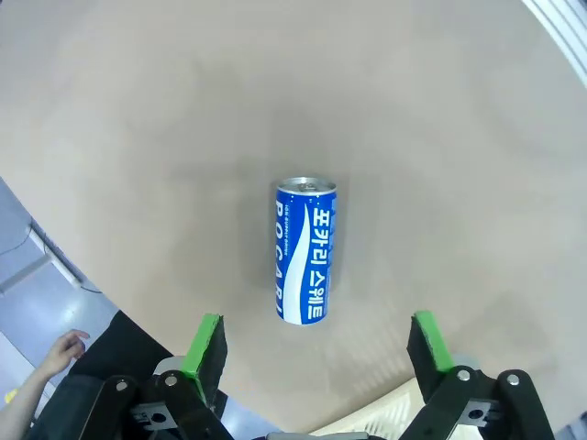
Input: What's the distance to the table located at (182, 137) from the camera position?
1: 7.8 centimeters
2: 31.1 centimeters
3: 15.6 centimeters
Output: 2
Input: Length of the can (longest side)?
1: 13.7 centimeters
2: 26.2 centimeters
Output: 1
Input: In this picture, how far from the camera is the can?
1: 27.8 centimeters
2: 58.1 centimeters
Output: 1
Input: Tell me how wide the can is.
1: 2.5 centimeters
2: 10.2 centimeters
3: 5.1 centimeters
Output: 3
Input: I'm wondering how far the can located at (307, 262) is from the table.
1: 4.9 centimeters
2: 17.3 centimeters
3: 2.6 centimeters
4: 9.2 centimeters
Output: 2
